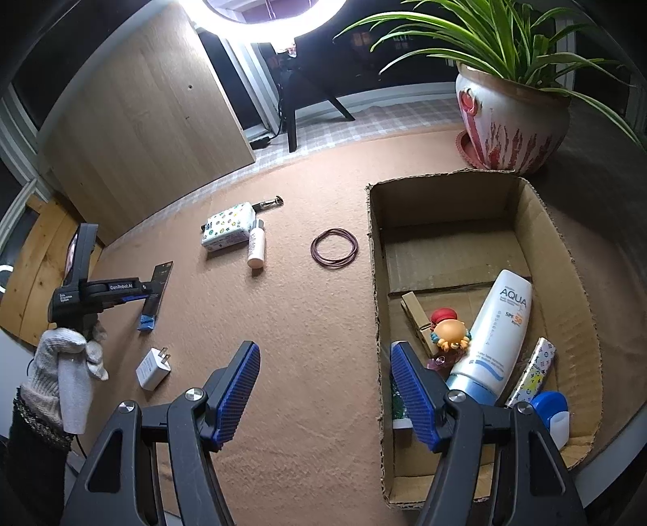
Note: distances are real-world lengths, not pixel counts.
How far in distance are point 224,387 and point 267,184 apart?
1.200 feet

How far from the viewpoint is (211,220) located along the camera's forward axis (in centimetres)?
33.4

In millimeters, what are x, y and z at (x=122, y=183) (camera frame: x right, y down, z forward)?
(-483, -230, 415)

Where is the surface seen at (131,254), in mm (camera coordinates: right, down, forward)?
(-438, -56, 438)

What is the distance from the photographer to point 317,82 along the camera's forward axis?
14.33 inches

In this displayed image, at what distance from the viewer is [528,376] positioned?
0.139 metres

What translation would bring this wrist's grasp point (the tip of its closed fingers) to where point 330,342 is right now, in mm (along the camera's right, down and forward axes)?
(5, 22, 98)

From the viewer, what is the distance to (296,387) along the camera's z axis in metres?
0.214

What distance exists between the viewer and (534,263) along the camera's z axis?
18.2cm

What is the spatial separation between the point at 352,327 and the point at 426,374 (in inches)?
5.57

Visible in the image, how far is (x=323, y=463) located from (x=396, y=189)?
25.9 centimetres

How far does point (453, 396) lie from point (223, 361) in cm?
24.0

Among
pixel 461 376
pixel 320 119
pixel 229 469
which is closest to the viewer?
pixel 461 376

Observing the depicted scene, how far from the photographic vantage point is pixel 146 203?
0.472m

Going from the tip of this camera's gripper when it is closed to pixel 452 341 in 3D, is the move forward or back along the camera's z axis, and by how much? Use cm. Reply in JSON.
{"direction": "forward", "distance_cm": 3.3}

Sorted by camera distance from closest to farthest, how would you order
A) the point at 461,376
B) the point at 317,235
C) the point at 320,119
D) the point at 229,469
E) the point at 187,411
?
1. the point at 187,411
2. the point at 461,376
3. the point at 229,469
4. the point at 317,235
5. the point at 320,119

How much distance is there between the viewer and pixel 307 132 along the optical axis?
0.453 meters

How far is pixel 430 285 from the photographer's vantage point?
21.8cm

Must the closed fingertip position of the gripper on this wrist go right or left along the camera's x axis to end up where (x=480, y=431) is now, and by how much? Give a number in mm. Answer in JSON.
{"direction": "right", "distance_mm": 46}

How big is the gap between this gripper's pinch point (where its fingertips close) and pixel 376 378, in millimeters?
95

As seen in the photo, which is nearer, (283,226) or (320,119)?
(283,226)

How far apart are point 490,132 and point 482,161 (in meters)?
0.072

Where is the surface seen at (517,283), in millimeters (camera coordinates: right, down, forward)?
(173, 3, 175)

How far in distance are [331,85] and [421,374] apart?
601 millimetres

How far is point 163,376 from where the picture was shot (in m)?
0.253

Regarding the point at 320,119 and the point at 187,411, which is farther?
the point at 320,119
